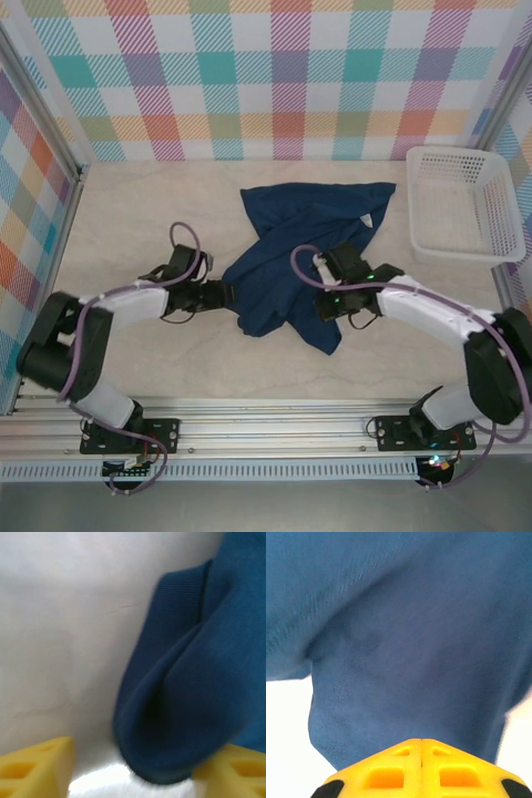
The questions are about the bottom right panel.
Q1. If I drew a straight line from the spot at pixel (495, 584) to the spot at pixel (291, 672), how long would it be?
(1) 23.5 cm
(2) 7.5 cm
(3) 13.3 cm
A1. (3) 13.3 cm

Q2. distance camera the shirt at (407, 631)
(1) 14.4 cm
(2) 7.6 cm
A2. (1) 14.4 cm

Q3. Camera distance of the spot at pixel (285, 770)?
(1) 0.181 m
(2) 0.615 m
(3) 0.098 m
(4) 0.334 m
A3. (1) 0.181 m

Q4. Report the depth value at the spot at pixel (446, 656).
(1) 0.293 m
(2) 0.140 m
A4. (2) 0.140 m

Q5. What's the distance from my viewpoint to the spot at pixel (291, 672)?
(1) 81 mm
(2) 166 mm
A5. (2) 166 mm

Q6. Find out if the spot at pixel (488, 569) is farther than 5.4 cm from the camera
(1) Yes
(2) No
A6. (1) Yes

